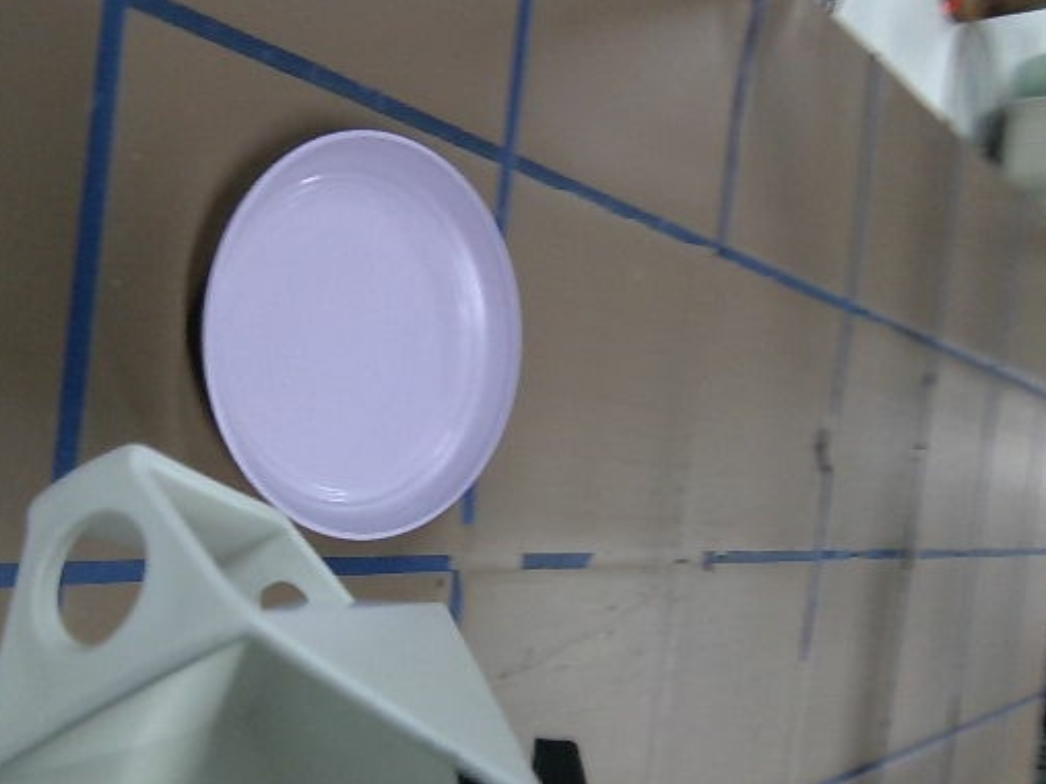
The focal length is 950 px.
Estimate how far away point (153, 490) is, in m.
0.16
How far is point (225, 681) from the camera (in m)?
0.21
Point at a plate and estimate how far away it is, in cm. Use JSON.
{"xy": [362, 329], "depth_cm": 48.4}
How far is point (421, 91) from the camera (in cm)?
50.2
